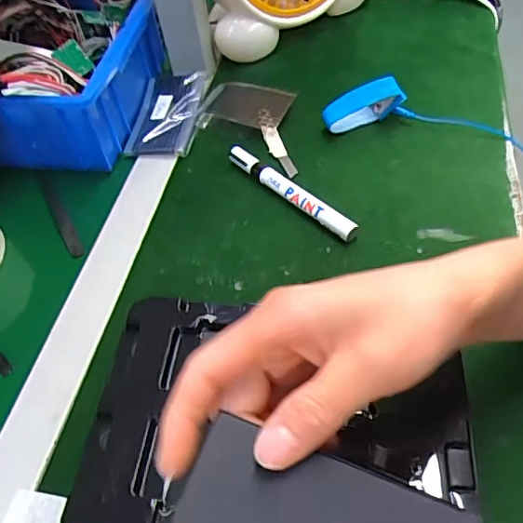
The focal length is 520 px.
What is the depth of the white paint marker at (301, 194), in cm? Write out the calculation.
Edge pixels: (229, 152), (355, 235)
True span across the view ≈ 12.7 cm
Span in pixels = √((355 − 229)² + (235 − 152)²) = 151 px
Depth = focal length × true span ÷ span in pixels = 520 × 12.7 ÷ 151 = 43.7 cm
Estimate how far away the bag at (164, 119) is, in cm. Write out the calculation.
Edge pixels: (204, 73), (125, 155)
True span across the view ≈ 11.3 cm
Span in pixels = √((204 − 125)² + (155 − 73)²) = 114 px
Depth = focal length × true span ÷ span in pixels = 520 × 11.3 ÷ 114 = 51.5 cm
